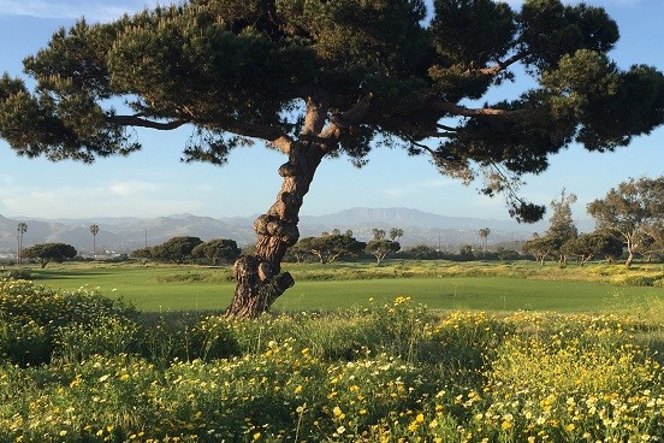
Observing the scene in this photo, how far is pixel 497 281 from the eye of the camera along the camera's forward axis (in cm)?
3963

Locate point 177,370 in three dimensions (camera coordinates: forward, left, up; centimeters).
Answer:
(905, 197, -192)

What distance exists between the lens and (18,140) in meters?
15.8

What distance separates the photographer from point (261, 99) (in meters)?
14.9

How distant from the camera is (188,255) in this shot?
80752 millimetres

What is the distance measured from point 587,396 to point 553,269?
163 ft

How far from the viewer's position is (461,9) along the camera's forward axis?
15.0 metres

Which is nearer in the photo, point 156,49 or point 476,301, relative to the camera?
point 156,49

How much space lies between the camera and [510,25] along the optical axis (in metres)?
15.3

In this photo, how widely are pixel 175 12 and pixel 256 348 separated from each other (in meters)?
8.32

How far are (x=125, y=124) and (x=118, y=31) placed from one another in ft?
7.00

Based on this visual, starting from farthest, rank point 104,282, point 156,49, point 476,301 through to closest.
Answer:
point 104,282 > point 476,301 > point 156,49

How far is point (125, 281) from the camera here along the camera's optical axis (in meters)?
43.6

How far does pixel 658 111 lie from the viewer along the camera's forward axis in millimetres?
14808

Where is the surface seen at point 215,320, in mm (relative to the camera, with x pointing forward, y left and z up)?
(12993, 2135, -1850)

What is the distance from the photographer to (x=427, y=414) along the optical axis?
6667mm

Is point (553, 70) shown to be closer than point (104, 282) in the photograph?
Yes

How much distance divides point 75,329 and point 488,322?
7236mm

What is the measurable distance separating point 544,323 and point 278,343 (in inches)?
208

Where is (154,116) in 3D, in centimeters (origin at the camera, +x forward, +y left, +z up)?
(1694, 422, 254)

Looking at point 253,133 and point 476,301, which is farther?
point 476,301

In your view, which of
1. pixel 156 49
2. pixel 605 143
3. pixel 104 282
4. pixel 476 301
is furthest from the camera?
pixel 104 282

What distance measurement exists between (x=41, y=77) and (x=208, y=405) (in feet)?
36.7
